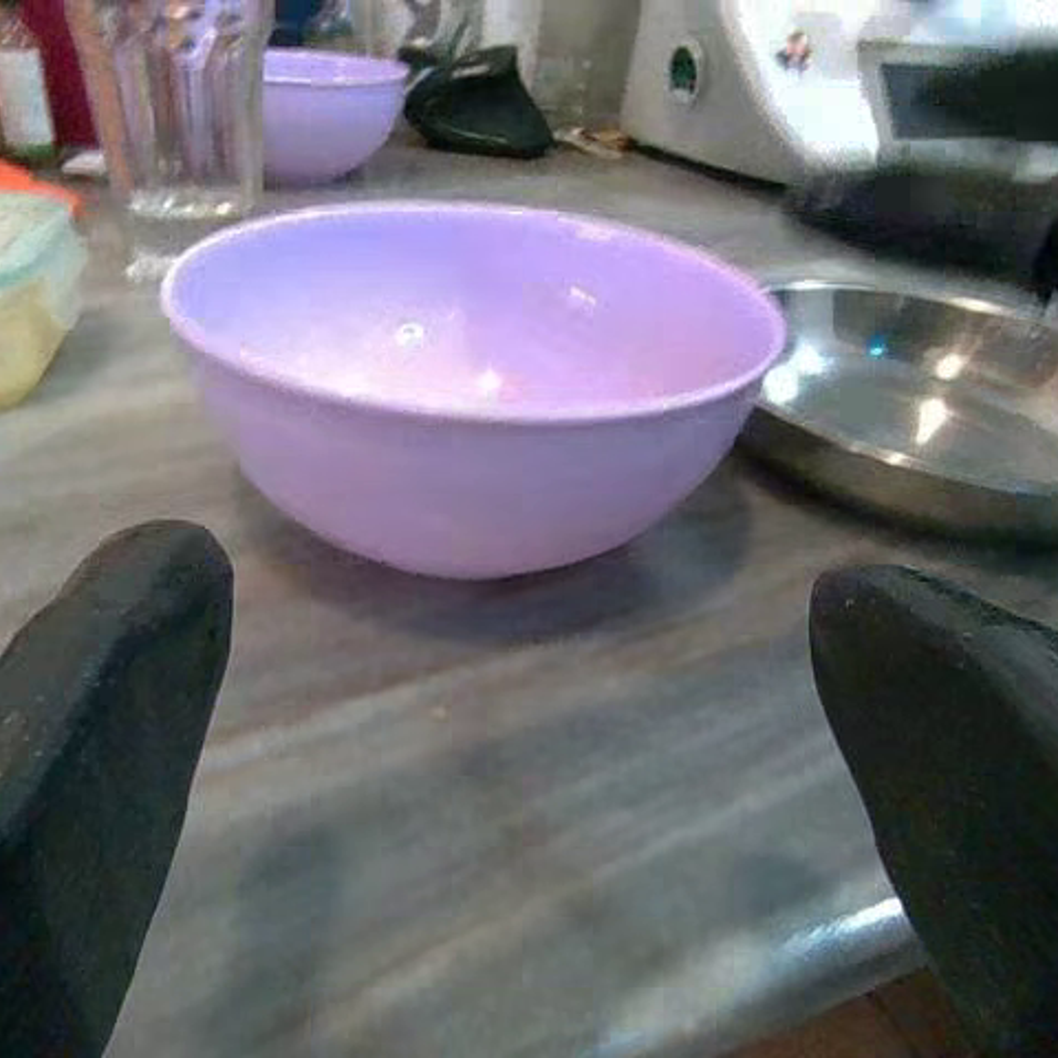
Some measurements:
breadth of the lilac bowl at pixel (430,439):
110 mm
